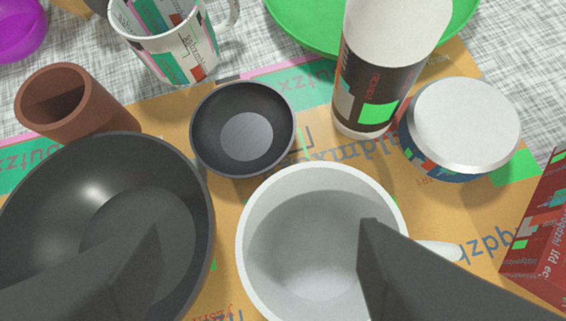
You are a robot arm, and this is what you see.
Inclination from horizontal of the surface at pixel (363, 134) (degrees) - 89°
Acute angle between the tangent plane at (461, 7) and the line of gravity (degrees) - 53°
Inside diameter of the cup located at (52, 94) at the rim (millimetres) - 48 mm
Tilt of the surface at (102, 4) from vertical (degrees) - 13°
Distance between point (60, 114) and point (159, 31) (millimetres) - 129 mm
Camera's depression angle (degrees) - 70°
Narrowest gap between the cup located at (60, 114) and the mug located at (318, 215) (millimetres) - 142 mm
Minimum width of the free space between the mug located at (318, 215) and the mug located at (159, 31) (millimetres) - 151 mm
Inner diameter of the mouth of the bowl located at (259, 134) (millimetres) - 88 mm
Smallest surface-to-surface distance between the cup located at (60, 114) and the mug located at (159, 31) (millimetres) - 41 mm
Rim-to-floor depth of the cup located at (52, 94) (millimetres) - 70 mm
